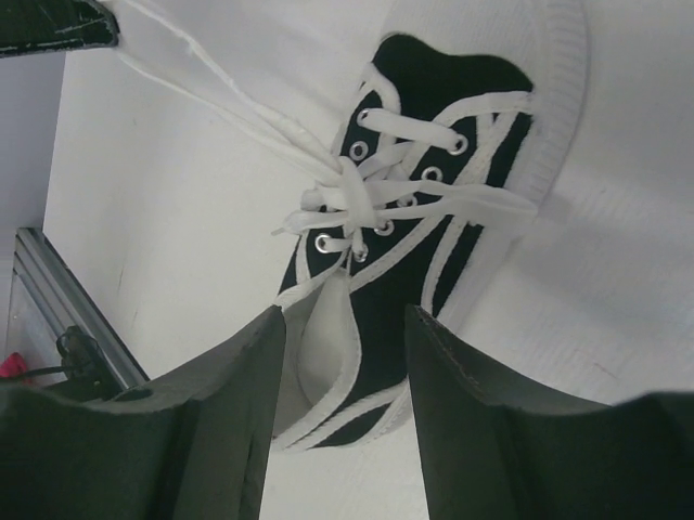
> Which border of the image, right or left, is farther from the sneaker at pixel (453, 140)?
Left.
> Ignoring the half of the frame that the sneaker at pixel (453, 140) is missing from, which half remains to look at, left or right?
Right.
